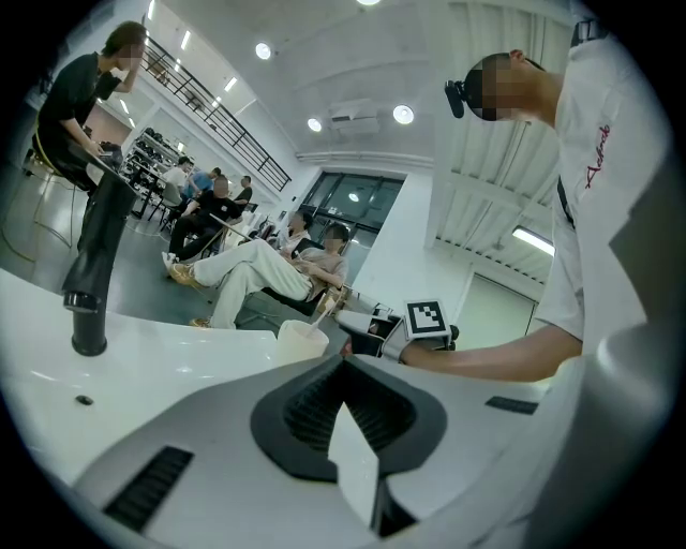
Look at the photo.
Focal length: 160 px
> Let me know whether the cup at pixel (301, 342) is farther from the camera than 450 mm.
no
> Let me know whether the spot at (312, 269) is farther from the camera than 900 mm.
yes
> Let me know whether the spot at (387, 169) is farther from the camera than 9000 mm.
no
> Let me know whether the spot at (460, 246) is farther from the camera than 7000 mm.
no
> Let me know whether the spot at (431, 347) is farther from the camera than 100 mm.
yes
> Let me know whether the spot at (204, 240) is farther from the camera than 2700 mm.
no
